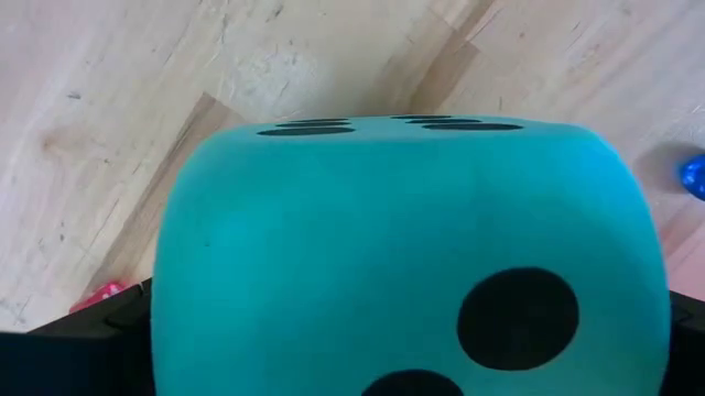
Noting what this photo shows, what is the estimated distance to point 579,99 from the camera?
4.83 inches

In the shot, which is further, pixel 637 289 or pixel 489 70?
pixel 489 70

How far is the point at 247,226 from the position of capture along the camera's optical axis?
0.050 meters

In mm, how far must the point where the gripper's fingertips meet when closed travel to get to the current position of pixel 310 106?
56

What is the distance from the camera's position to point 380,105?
0.122 meters

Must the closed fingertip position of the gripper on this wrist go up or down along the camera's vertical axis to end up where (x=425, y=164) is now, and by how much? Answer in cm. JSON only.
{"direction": "up", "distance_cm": 2.3}

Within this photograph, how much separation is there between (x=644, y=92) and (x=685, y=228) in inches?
2.21

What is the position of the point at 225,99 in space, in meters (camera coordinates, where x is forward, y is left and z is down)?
(0.120, 0.042, -0.033)

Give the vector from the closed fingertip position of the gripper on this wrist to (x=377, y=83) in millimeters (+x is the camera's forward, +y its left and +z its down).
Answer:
(11, 1, -57)

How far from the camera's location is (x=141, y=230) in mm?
131

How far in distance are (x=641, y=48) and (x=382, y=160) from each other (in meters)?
0.123

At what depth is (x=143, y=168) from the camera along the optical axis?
0.410 feet

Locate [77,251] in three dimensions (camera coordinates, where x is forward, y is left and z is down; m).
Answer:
(0.132, 0.101, 0.020)

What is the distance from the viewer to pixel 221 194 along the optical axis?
52mm

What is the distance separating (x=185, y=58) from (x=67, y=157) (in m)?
0.055

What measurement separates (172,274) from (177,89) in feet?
0.285

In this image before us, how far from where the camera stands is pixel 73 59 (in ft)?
0.379

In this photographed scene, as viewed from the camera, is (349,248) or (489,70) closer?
(349,248)

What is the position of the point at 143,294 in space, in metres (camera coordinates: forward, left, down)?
(0.070, 0.041, 0.019)

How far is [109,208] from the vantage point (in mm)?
128

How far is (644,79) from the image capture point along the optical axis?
12.1cm

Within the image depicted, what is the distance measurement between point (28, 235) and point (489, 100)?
0.564 ft

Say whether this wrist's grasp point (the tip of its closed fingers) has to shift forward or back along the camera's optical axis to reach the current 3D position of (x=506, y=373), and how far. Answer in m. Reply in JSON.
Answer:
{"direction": "back", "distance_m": 0.055}

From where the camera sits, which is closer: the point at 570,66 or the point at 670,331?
the point at 670,331

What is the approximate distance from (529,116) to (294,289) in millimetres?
109
